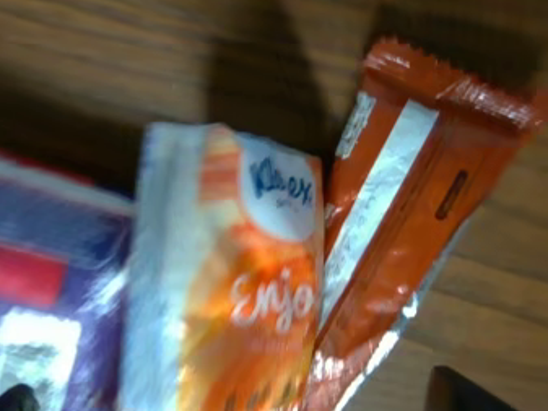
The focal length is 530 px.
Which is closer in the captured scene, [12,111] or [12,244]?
[12,244]

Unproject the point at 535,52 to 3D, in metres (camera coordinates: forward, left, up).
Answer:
(0.163, -0.075, 0.044)

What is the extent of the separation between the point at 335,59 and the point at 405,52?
2.1cm

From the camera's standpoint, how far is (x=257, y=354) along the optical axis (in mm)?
124

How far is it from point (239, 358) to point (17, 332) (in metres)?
0.06

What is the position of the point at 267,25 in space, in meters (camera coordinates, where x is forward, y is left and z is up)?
(0.160, 0.002, 0.054)

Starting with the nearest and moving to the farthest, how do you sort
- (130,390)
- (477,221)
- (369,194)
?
1. (130,390)
2. (369,194)
3. (477,221)

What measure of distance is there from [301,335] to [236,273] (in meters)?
0.03

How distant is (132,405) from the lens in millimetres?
120

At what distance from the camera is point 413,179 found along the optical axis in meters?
0.15

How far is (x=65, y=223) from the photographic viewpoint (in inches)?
5.31

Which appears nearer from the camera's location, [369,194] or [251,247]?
[251,247]

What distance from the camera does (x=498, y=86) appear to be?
0.490 feet

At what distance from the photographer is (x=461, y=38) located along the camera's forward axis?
0.531 feet

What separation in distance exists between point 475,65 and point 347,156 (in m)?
0.05

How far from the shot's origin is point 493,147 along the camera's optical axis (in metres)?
0.15

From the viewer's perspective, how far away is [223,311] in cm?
12.0

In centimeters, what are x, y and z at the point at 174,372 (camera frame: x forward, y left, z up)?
(11.4, 2.2, -3.7)

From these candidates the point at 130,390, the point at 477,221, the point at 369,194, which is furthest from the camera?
the point at 477,221

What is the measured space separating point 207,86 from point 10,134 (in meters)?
0.07

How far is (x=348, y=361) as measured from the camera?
152 millimetres

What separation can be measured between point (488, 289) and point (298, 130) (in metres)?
0.08

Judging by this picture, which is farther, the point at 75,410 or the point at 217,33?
the point at 217,33
